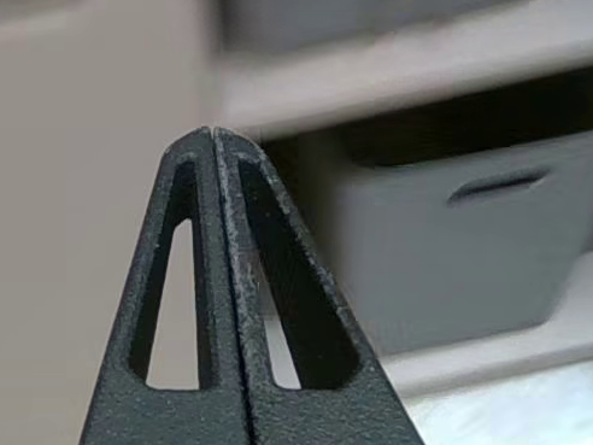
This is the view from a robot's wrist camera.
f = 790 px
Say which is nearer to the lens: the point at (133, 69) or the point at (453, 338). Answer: The closer one is the point at (133, 69).
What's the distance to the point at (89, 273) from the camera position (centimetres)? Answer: I'd say 57.4 cm.
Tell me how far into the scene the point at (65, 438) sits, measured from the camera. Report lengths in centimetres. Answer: Estimated at 75.1 cm.
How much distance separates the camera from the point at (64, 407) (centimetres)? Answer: The depth is 70.6 cm.
